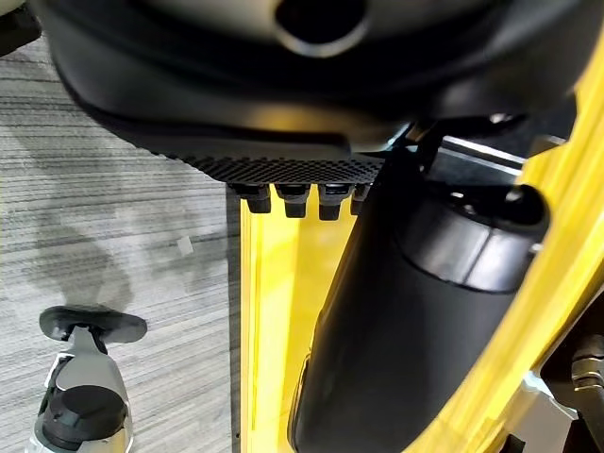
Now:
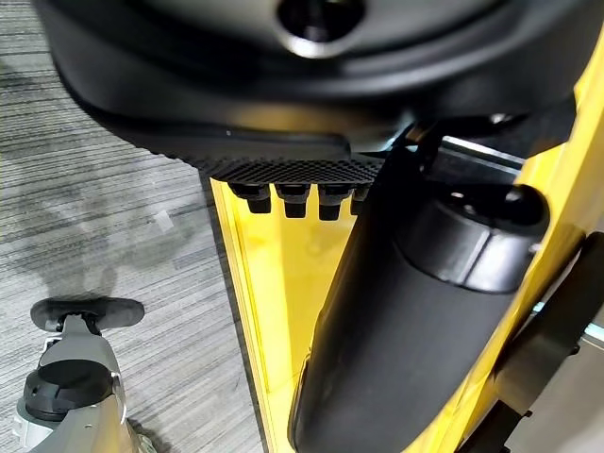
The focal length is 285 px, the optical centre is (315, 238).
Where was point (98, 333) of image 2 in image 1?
[105, 350]
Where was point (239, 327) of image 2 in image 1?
[235, 354]
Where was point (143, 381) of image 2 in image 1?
[130, 399]
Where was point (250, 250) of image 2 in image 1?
[265, 289]
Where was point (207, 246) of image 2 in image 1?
[219, 273]
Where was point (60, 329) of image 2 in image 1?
[65, 339]
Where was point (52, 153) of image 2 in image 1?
[98, 173]
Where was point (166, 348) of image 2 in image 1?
[159, 368]
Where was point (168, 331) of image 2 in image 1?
[165, 352]
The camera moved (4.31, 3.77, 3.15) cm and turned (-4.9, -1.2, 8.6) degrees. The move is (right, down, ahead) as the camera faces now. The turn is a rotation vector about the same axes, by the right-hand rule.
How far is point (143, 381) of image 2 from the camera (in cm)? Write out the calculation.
Same point in image 1: (130, 399)
Lens distortion: small
With the camera's turn undone = (130, 399) rotated by (4.9, 1.2, -8.6) degrees = (169, 390)
Parallax in x = 169 - 143 = 26 px
Pixels from centre = 169 - 315 = -146 px
Depth = (focal length × move right - pixels from centre × move ahead) / parallax = (285 × 4.31 - (-146) × 3.15) / 26 = (1228.35 - (-459.9)) / 26 = 1688.25 / 26 = 64.9 cm
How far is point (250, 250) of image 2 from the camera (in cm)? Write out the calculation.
Same point in image 1: (265, 289)
Lens distortion: small
With the camera's turn undone = (265, 289) rotated by (4.9, 1.2, -8.6) degrees = (278, 270)
Parallax in x = 278 - 250 = 28 px
Pixels from centre = 278 - 315 = -37 px
Depth = (focal length × move right - pixels from centre × move ahead) / parallax = (285 × 4.31 - (-37) × 3.15) / 28 = (1228.35 - (-116.55)) / 28 = 1344.9 / 28 = 48.0 cm
